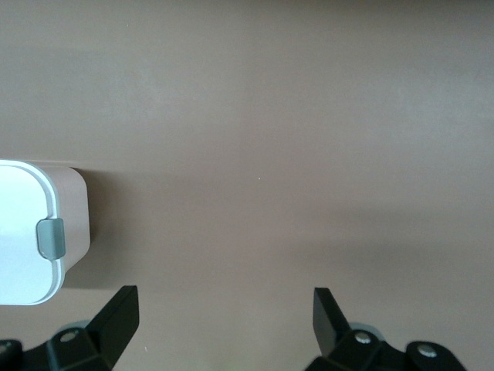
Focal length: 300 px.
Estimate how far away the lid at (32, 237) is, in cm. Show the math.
Actual size ~ 22.2 cm
Opposite edges: (32, 165), (32, 304)
Apparent size = 304 - 165 = 139 px
Distance from the camera = focal length * actual size / apparent size = 300 * 22.2 / 139 = 47.9 cm
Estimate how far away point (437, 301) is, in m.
0.629
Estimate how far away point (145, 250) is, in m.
0.623
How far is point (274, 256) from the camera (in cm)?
62.0
